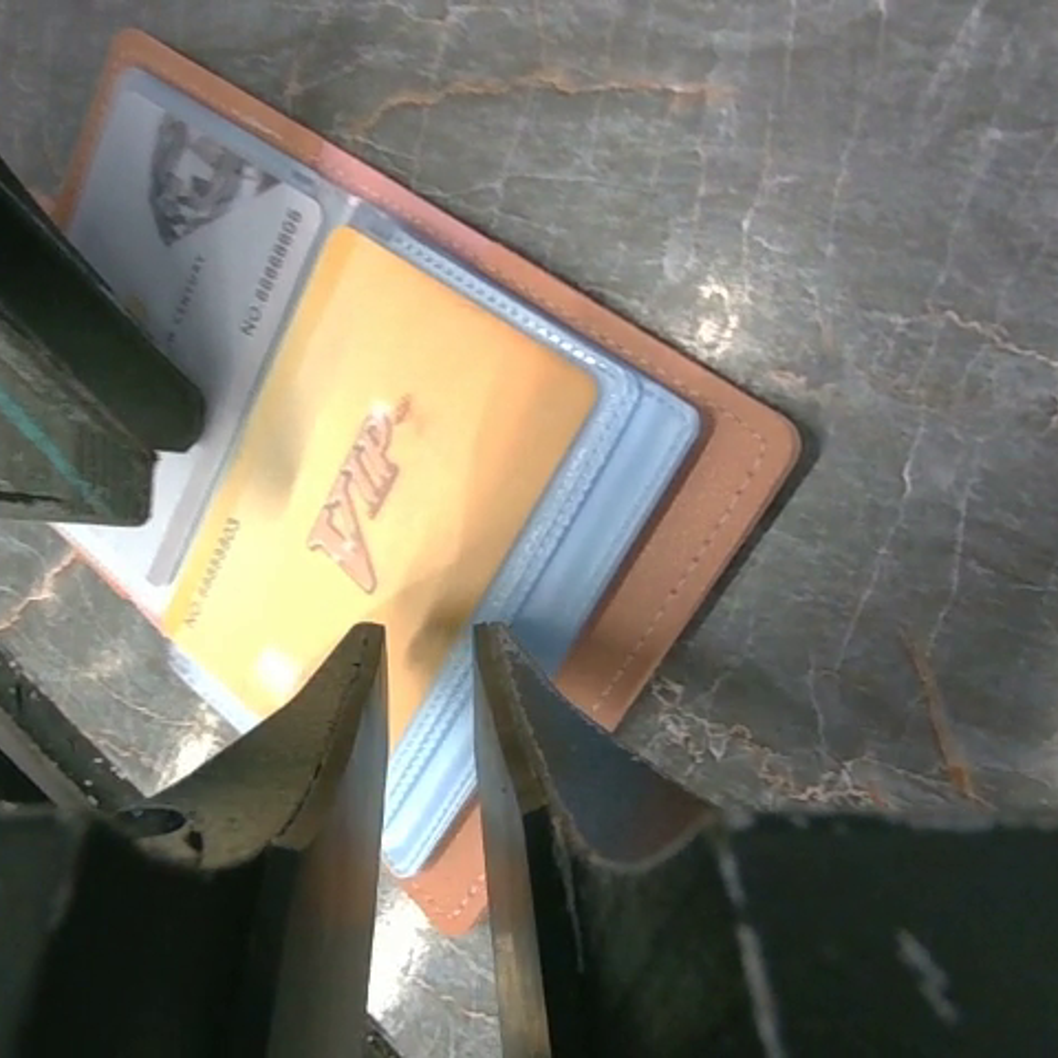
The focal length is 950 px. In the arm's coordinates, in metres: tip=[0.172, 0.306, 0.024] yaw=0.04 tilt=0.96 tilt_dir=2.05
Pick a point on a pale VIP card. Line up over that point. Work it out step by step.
Pale VIP card: at (192, 230)
Where the gripper would land: (455, 635)
Offset right in the image ≈ -0.061 m
Offset up in the image ≈ 0.075 m
Image right, in the arm's axes = (cos(yaw), sin(yaw)) = (cos(0.04), sin(0.04)) = (0.999, 0.040)
Image up, in the arm's axes = (-sin(yaw), cos(yaw)) = (-0.040, 0.999)
Move = offset right × image right + offset up × image up = -0.061 × (0.999, 0.040) + 0.075 × (-0.040, 0.999) = (-0.064, 0.072) m
New position = tip + move = (0.172, 0.306) + (-0.064, 0.072) = (0.108, 0.378) m
Distance to move = √((-0.064)² + 0.072²) = 0.096 m
Lined up before the move (within 0.02 m)? 0.096 ≥ 0.02, so no
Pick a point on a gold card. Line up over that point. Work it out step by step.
Gold card: at (419, 408)
Where the gripper would land: (455, 635)
Offset right in the image ≈ -0.006 m
Offset up in the image ≈ 0.036 m
Image right, in the arm's axes = (cos(yaw), sin(yaw)) = (cos(0.04), sin(0.04)) = (0.999, 0.040)
Image up, in the arm's axes = (-sin(yaw), cos(yaw)) = (-0.040, 0.999)
Move = offset right × image right + offset up × image up = -0.006 × (0.999, 0.040) + 0.036 × (-0.040, 0.999) = (-0.007, 0.036) m
New position = tip + move = (0.172, 0.306) + (-0.007, 0.036) = (0.165, 0.342) m
Distance to move = √((-0.007)² + 0.036²) = 0.037 m
Lined up before the move (within 0.02 m)? 0.037 ≥ 0.02, so no
